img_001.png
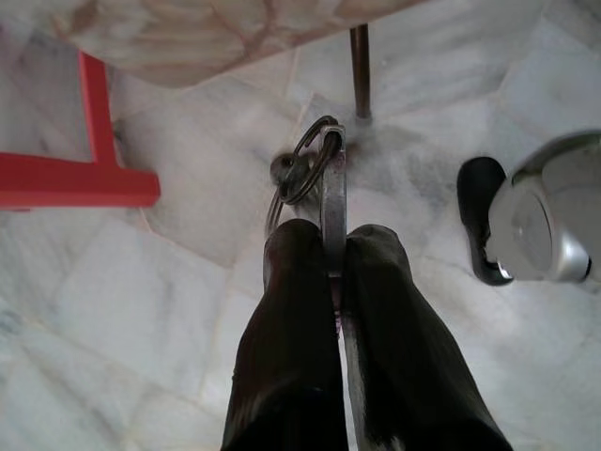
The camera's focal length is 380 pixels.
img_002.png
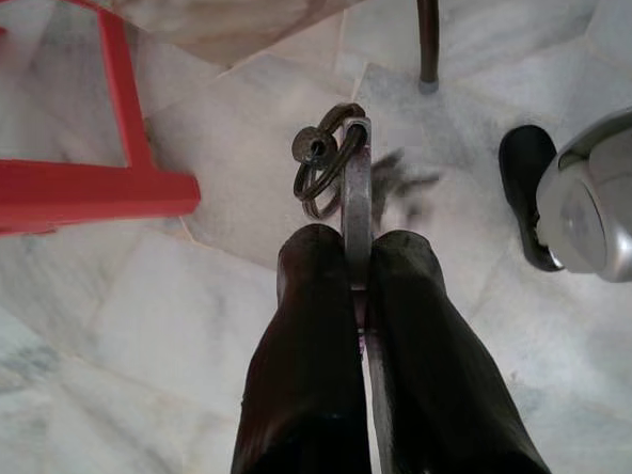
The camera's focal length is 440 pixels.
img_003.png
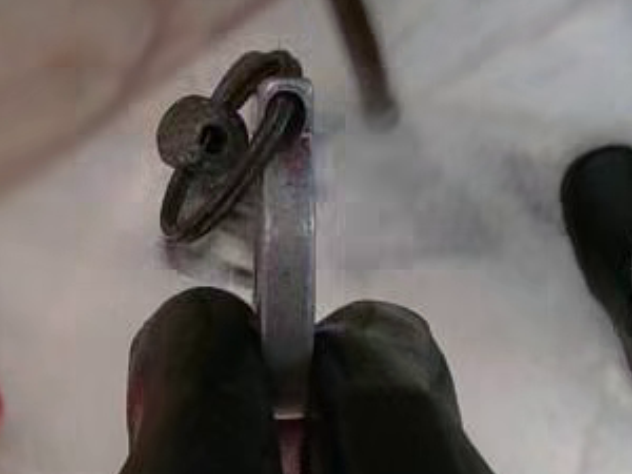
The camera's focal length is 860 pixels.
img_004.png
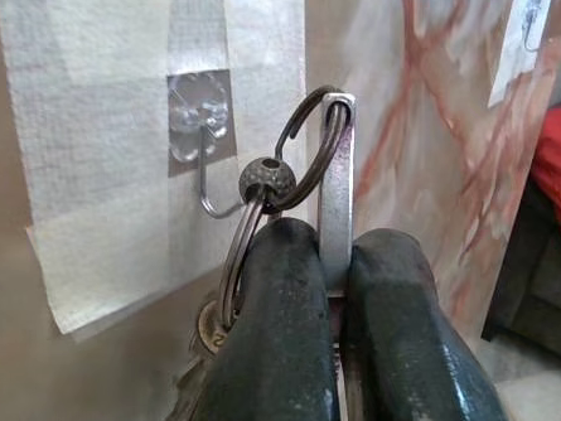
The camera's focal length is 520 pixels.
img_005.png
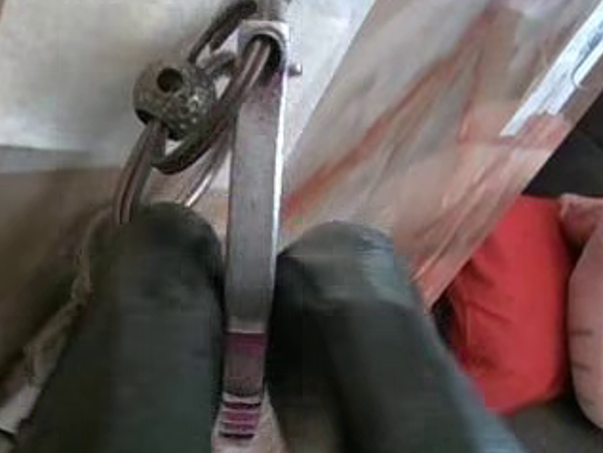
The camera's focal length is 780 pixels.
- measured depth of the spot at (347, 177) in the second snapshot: 0.086 m.
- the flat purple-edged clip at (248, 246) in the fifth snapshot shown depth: 0.089 m.
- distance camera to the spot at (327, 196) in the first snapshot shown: 0.084 m.
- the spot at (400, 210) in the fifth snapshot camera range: 0.322 m.
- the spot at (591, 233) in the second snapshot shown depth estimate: 0.273 m.
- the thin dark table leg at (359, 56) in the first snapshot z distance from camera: 0.469 m.
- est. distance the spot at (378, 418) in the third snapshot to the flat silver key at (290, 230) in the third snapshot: 0.022 m.
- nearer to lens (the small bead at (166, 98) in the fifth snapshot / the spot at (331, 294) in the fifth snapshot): The spot at (331, 294) in the fifth snapshot.
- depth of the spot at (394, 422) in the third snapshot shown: 0.073 m.
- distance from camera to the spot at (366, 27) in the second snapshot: 0.607 m.
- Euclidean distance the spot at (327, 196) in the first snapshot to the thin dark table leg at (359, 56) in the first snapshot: 0.439 m.
